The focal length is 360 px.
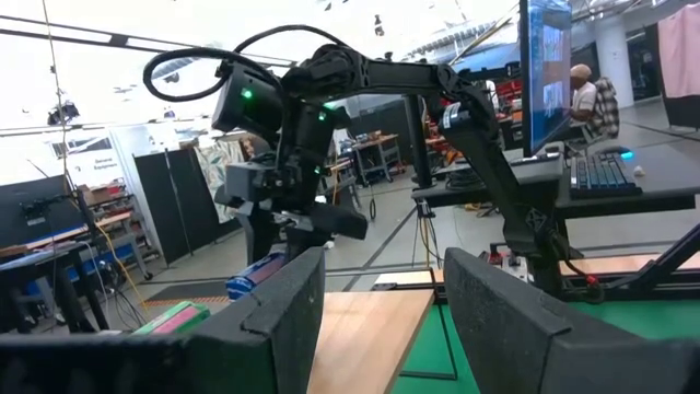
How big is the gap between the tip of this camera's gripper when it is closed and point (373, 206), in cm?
504.9

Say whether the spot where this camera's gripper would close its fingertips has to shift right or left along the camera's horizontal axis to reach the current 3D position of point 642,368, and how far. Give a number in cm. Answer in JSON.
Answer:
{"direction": "right", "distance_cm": 2.4}

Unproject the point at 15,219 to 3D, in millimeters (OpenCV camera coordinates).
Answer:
(-2434, 139, 2531)

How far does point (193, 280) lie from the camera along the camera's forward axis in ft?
13.450

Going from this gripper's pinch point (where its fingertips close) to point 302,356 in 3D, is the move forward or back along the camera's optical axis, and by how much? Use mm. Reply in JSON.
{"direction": "back", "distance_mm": 31}

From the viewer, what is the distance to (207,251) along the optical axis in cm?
525.7

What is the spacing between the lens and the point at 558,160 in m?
1.169

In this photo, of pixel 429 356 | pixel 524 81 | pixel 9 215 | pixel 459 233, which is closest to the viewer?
pixel 429 356

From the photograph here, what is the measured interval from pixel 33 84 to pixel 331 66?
4.888 m

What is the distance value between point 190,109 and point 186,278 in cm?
262.3

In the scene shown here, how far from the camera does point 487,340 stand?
0.079 meters

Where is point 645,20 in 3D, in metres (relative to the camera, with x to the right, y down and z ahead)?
(3.925, -2.412, 4.704)

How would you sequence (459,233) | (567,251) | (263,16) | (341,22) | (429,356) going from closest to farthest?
(429,356) → (567,251) → (459,233) → (263,16) → (341,22)

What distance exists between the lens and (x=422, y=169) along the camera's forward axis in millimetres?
1213

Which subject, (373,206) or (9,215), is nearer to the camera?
(9,215)

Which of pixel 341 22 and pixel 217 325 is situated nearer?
pixel 217 325

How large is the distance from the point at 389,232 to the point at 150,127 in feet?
12.248

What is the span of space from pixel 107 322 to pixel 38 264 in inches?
30.10

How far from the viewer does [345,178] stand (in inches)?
204.19

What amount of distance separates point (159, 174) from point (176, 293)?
2.048 meters

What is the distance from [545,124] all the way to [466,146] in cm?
60.2

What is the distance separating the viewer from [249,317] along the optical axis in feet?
0.209

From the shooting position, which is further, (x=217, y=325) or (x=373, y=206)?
(x=373, y=206)

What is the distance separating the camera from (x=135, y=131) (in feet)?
16.021

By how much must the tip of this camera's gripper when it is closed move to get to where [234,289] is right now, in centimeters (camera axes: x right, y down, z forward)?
(-13.6, 7.6, 26.6)

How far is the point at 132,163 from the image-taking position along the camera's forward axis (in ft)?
15.896

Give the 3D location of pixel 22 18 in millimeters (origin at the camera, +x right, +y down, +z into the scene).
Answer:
(-2733, -1505, 2911)
